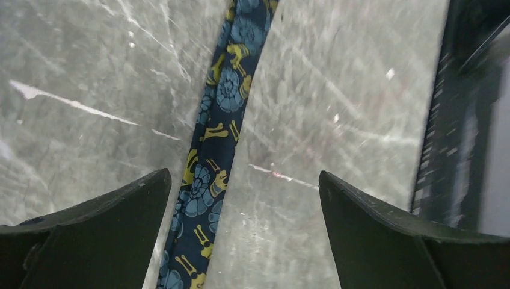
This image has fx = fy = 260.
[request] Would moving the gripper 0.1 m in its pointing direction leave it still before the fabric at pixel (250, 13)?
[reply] Yes
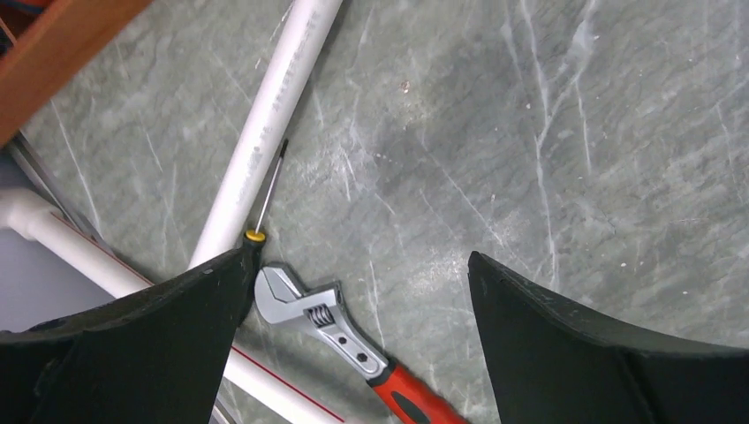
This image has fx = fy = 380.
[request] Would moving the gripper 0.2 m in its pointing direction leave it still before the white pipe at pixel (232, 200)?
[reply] No
